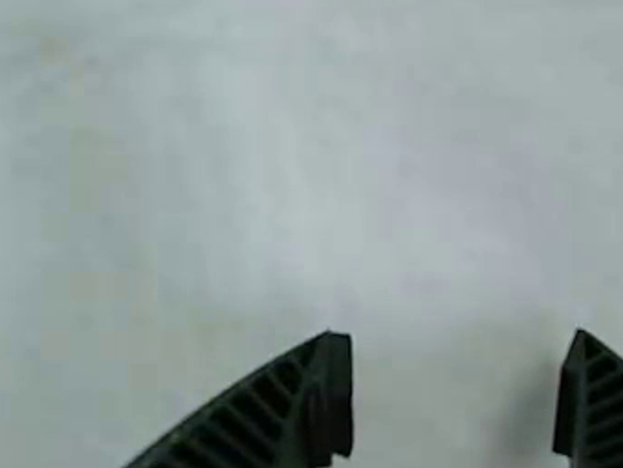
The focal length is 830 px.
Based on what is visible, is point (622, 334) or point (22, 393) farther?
point (22, 393)

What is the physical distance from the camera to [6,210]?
7.09 inches

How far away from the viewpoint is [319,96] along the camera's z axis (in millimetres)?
156

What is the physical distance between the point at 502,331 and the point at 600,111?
0.041 m

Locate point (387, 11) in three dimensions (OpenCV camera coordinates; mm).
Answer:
(14, -41, 153)

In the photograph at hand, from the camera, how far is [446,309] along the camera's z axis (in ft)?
0.472

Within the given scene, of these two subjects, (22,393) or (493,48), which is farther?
(22,393)

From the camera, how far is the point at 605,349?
0.387 feet

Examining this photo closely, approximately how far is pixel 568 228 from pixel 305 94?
0.055 m

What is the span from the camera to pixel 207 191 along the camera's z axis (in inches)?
6.42

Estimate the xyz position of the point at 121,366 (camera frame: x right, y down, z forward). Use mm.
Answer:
(-37, 26, 167)

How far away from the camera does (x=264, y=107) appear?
0.526 ft

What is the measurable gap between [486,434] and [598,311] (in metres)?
0.028

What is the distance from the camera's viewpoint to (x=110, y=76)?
0.174 metres

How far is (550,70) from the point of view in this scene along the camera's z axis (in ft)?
0.462

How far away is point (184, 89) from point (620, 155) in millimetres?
85

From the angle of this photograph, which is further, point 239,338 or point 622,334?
point 239,338

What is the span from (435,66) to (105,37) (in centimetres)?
7.0

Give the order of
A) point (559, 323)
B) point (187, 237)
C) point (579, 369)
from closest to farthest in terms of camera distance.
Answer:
point (579, 369) < point (559, 323) < point (187, 237)

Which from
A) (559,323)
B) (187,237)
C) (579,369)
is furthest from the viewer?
(187,237)

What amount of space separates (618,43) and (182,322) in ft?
0.312

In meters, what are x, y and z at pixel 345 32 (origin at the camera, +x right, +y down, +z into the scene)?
(0.006, -0.038, 0.155)

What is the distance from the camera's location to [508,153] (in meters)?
0.142
